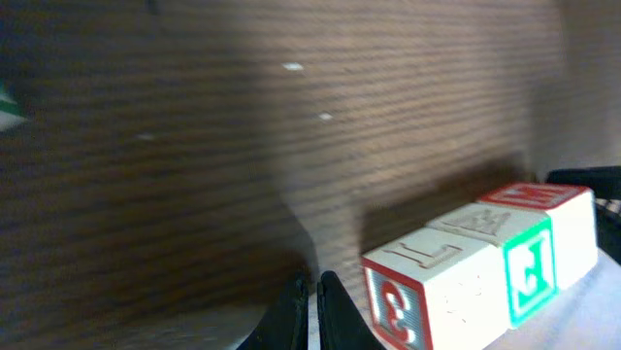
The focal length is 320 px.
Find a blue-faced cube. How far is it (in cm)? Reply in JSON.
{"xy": [434, 273], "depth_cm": 8.6}
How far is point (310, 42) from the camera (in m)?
0.10
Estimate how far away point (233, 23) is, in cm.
8.5
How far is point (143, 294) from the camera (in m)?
0.08
